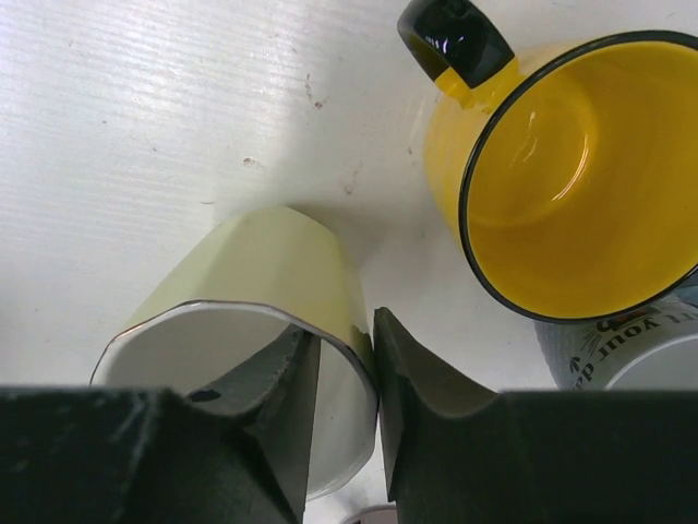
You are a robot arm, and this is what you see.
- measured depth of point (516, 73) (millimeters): 117
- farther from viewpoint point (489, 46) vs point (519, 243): point (519, 243)
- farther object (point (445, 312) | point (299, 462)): point (445, 312)
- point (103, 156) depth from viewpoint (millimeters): 200
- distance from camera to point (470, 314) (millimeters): 241
